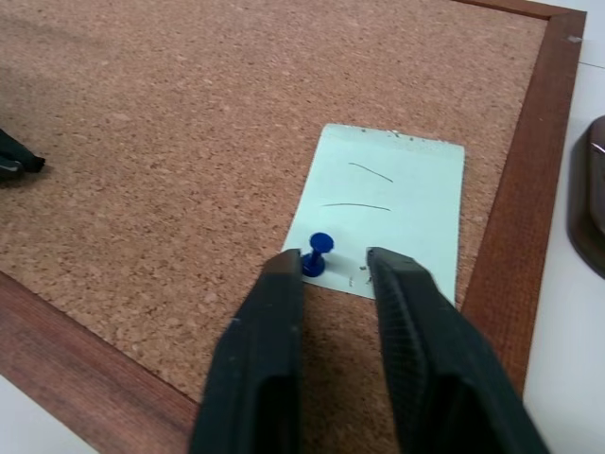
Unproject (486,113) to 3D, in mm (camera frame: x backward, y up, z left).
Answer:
(-153, 48, -78)

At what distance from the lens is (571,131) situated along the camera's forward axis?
0.548 ft

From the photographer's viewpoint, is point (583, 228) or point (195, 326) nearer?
point (195, 326)

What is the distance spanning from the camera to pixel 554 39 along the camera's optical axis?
19.1cm

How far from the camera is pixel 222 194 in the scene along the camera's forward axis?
123 mm

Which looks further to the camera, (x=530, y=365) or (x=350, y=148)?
(x=350, y=148)

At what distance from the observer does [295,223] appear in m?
0.116

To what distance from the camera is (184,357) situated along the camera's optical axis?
0.091 meters

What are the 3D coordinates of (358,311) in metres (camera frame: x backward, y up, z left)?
(-0.099, -0.022, -0.016)

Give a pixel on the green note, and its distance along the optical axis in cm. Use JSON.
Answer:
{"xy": [397, 203], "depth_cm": 12.0}

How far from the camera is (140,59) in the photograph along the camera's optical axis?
0.175m

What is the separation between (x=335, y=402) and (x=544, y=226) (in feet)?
0.276

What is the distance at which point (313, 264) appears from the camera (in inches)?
4.08

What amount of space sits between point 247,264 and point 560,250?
0.108m

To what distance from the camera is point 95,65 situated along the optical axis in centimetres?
17.1

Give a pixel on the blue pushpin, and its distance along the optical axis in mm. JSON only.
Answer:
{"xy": [319, 252], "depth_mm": 98}

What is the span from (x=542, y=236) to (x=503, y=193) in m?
0.019

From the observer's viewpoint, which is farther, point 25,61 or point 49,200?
point 25,61

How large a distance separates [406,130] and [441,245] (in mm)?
57
